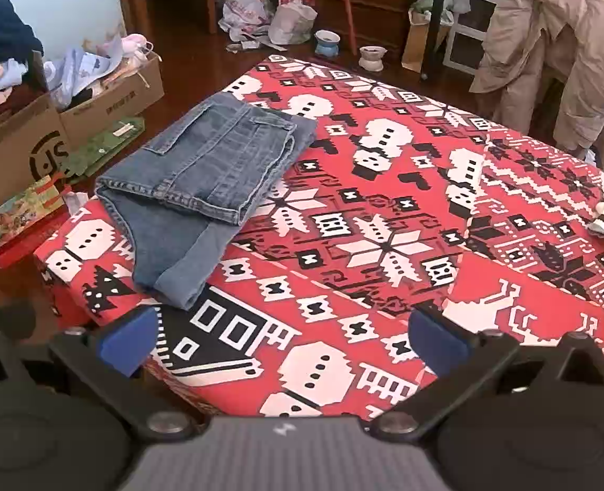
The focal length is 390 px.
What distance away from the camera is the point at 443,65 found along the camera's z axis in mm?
1786

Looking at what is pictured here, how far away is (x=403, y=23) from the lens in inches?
61.29

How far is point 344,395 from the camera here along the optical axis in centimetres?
31.8

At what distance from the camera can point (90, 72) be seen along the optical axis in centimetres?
119.6

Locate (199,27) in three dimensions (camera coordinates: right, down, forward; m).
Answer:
(-0.599, -1.283, 2.009)

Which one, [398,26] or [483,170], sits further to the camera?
[398,26]

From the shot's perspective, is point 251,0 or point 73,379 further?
point 251,0

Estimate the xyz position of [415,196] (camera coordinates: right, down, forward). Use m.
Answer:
(0.141, -0.059, 0.470)

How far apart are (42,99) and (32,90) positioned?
0.05 meters

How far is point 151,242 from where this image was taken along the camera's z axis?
0.39m

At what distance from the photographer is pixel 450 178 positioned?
494 mm

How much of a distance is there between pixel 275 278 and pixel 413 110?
1.259 feet

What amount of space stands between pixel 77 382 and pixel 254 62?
189.7cm

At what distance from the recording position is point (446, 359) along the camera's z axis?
10.0 centimetres

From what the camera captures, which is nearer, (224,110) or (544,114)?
(224,110)

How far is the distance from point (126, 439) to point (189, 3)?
2552 millimetres

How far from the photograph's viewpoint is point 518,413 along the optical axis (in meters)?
0.06

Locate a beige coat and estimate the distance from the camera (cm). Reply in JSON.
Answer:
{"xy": [567, 52], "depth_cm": 85.6}
